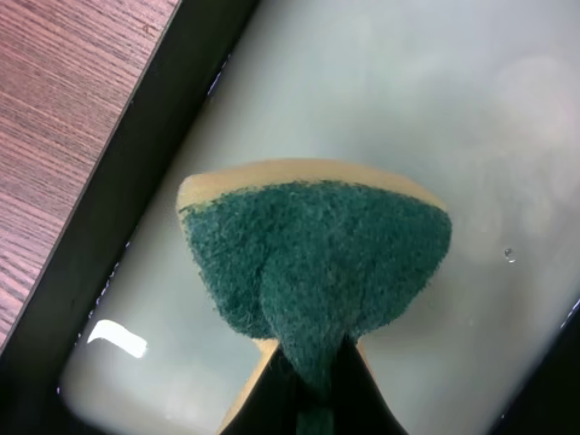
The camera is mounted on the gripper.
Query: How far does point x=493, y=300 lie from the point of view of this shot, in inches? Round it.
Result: roughly 6 in
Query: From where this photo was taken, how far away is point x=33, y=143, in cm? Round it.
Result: roughly 16 cm
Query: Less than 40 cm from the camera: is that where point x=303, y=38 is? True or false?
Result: true
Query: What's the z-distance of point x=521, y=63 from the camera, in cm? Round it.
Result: roughly 14 cm
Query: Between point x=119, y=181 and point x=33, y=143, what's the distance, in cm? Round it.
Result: roughly 6 cm
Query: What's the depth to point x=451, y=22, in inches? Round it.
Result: roughly 6 in
